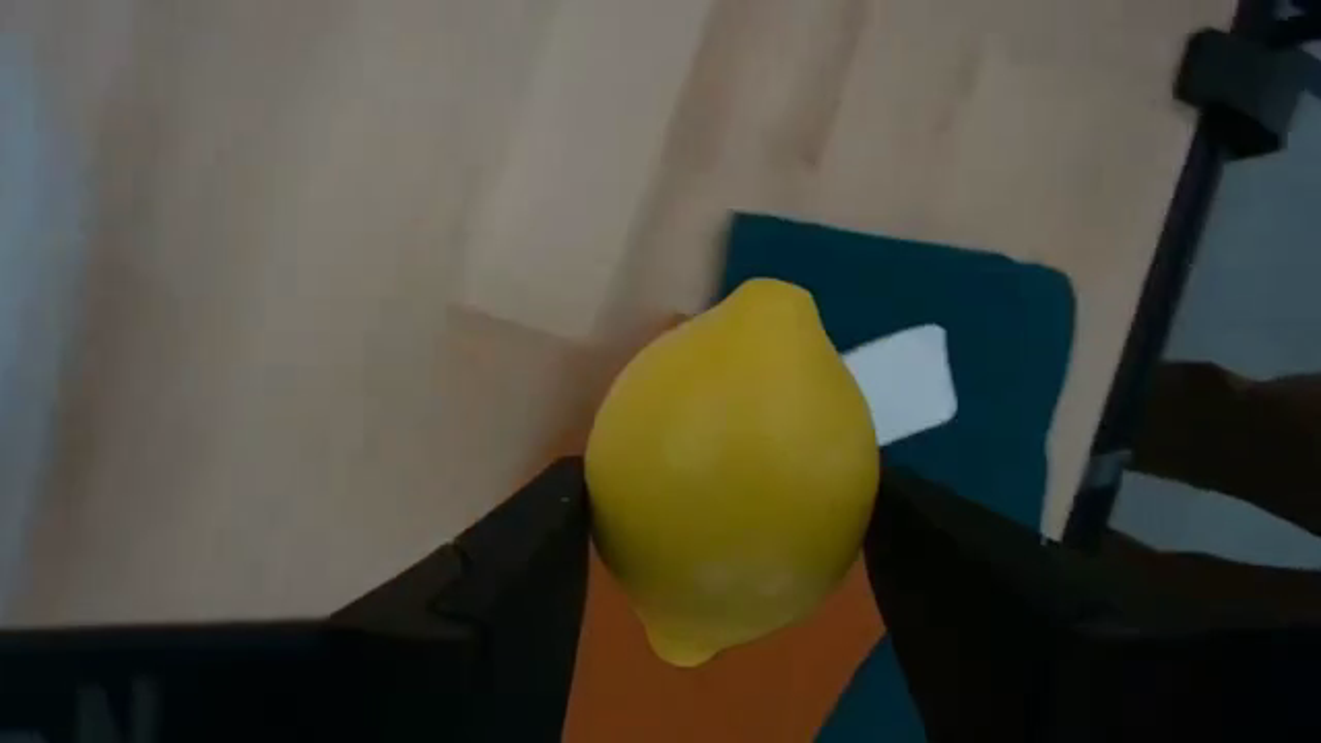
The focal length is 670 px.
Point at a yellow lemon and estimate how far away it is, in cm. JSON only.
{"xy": [731, 444], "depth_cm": 8.6}
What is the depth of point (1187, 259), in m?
0.267
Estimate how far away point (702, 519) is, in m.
0.087
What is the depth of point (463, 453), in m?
0.192
